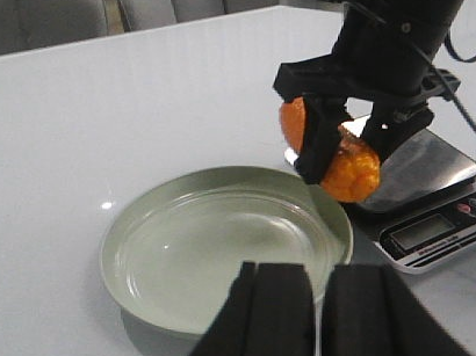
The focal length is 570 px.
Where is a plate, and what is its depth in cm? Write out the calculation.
Location: (175, 248)
Edges: (103, 280), (343, 210)
Size in pixels = √((343 - 103)² + (280 - 210)²) = 250 px
Actual size ≈ 19.3 cm
Distance = focal length × actual size / size in pixels = 570 × 19.3 / 250 = 44.0 cm
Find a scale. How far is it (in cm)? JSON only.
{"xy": [420, 218], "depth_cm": 48.4}
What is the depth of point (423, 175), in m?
0.514
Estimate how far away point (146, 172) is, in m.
0.575
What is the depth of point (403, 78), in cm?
37.8
